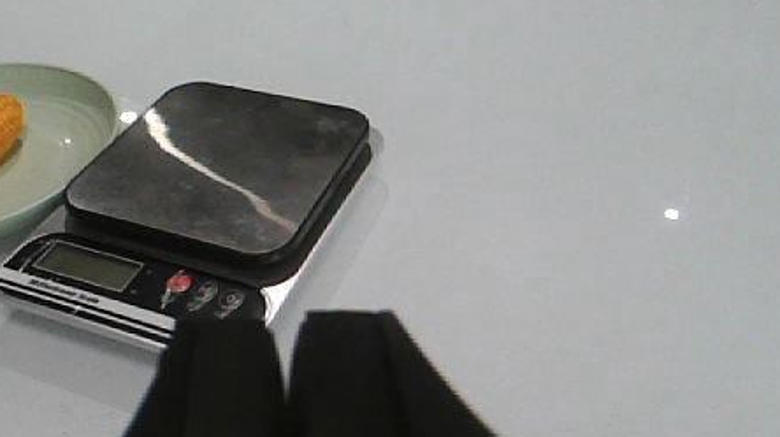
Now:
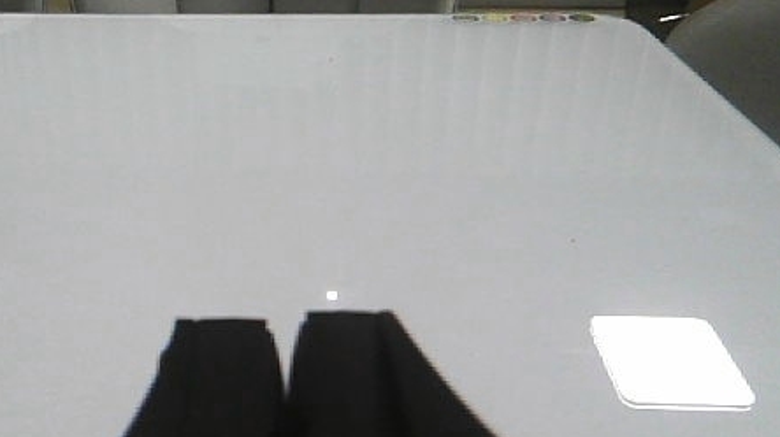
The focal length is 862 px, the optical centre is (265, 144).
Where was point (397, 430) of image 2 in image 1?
on the gripper
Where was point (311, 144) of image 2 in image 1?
[714, 101]
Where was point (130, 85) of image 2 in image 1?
[520, 6]
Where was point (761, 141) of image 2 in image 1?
out of view
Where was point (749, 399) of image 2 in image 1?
out of view
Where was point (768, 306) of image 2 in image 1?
out of view
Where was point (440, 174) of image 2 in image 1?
out of view
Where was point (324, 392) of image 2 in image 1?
on the gripper
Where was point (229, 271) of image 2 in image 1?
[608, 225]
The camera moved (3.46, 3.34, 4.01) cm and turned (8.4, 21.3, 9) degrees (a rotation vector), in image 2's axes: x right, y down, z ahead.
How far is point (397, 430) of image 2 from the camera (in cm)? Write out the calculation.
In image 1: it moves with the camera, so can't triangulate
Depth ≈ 9.0 cm
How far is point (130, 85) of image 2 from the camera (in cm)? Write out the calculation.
In image 1: (520, 6)
Lens distortion: small
Without the rotation = (520, 6) rotated by (-8.4, -21.3, -9) degrees = (178, 125)
Shift in x = 178 − 130 = 48 px
Pixels from centre = 178 − 265 = -87 px
Depth = (focal length × move right − pixels from centre × move ahead) ÷ shift = (862 × 3.46 − (-87) × 4.01) ÷ 48 = (2982.52 − (-348.87)) ÷ 48 = 3331.39 ÷ 48 = 69.4 cm
